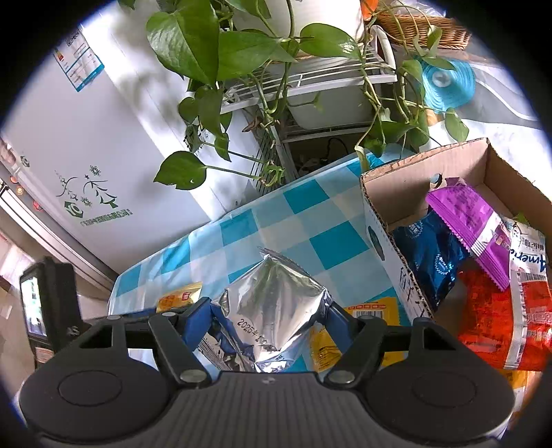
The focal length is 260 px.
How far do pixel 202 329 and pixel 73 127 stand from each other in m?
0.362

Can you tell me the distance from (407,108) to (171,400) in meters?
0.367

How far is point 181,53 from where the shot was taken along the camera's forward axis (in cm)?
15.8

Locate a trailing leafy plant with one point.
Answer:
(224,52)

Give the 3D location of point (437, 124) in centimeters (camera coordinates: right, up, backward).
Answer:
(25.6, 17.0, -30.0)

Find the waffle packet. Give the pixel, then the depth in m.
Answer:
[179, 296], 0.321 m

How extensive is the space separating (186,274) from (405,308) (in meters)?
0.285

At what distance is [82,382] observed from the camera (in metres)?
0.042

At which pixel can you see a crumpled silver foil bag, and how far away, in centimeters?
[276, 293], 12.7 centimeters

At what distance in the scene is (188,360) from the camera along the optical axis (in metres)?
0.061

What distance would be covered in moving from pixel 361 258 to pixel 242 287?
181mm

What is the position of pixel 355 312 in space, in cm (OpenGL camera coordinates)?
(7.7, -6.8, -21.3)

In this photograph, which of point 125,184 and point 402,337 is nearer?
point 402,337

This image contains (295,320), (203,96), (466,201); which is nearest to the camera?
(295,320)

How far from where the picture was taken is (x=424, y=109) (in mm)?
275

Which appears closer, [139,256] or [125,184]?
[125,184]

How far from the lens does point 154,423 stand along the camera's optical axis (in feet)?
0.120

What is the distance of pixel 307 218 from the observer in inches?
13.46

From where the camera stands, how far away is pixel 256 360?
110 mm

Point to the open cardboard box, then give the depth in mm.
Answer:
(414,165), 219 mm

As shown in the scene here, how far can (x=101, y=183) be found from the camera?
0.364 meters
